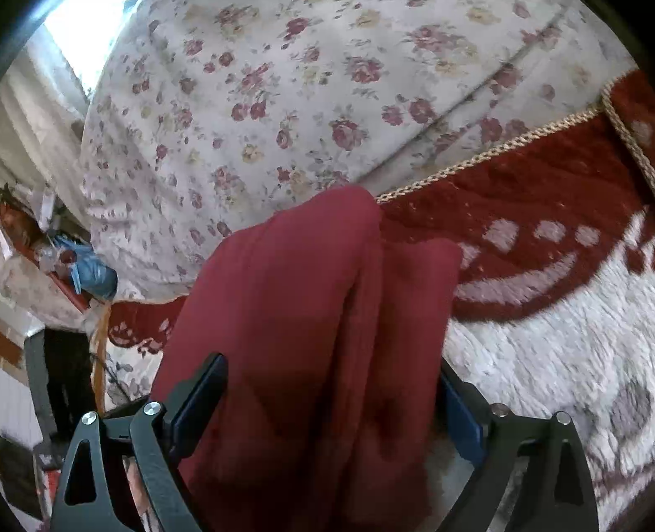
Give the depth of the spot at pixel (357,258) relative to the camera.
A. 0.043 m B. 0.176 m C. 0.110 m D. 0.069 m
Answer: C.
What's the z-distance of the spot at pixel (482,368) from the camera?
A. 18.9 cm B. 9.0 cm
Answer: B.
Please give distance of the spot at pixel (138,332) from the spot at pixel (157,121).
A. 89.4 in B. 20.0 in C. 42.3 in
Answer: B.
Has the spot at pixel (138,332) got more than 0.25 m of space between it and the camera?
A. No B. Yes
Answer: B.
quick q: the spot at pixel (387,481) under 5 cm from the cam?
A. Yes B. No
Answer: B.
